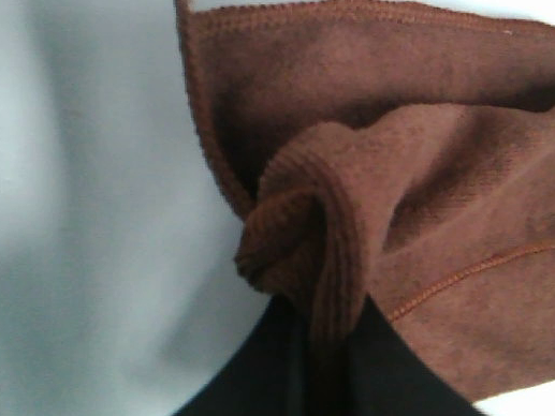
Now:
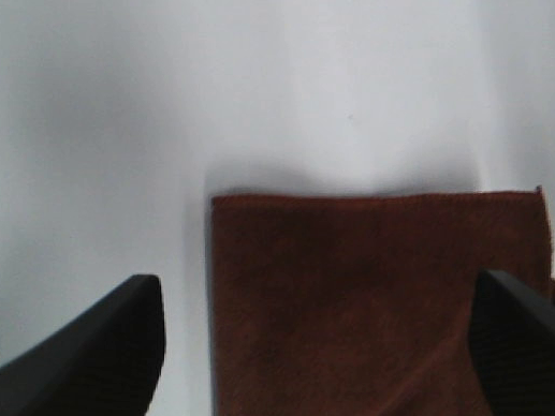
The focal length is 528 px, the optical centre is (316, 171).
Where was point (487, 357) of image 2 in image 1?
on the gripper
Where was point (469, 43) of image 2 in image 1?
out of view
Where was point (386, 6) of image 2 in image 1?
out of view
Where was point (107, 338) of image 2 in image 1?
on the gripper
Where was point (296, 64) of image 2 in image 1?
out of view
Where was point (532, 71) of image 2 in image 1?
out of view
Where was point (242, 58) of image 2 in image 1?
out of view
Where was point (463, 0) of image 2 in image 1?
out of view
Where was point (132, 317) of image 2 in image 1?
on the gripper
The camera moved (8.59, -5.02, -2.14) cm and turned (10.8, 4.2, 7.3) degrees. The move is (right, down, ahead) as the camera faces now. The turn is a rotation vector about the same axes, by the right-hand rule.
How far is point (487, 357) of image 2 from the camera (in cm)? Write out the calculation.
Match in image 1: it moves with the camera, so can't triangulate
Depth ≈ 11.2 cm
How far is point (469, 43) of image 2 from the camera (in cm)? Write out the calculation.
Match in image 1: out of view, so can't triangulate
Depth ≈ 30.8 cm
